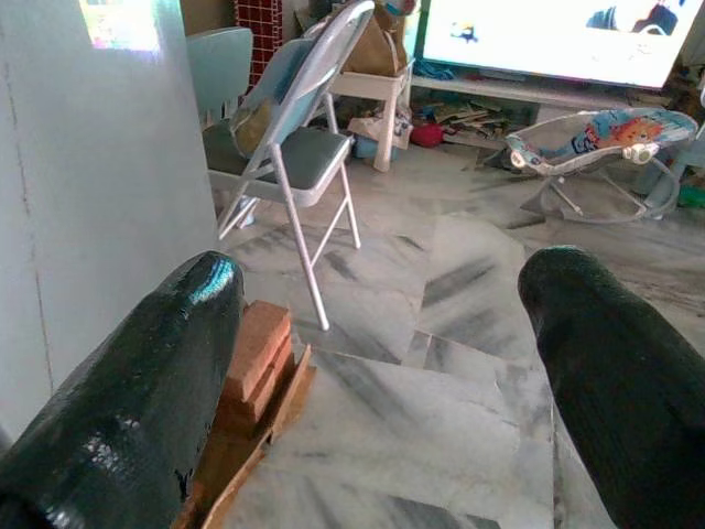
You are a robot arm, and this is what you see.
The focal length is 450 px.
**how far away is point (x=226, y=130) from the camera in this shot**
About 110.8 cm.

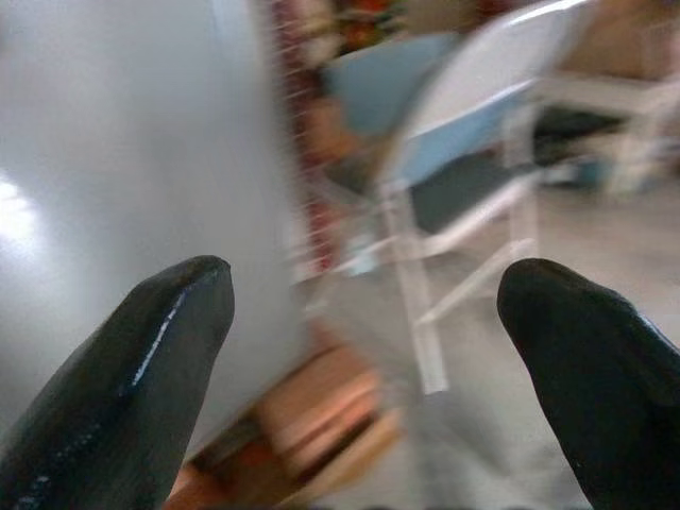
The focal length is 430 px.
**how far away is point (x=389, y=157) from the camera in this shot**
About 73.9 cm.

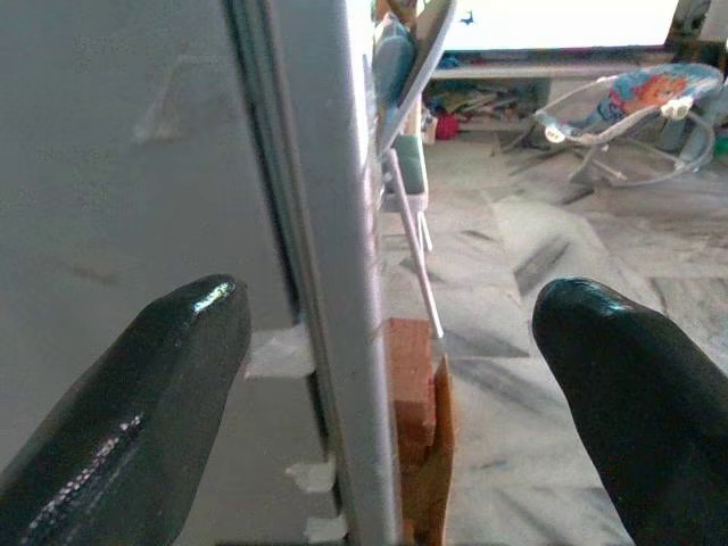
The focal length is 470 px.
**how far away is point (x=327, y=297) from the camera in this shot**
About 21.1 cm.

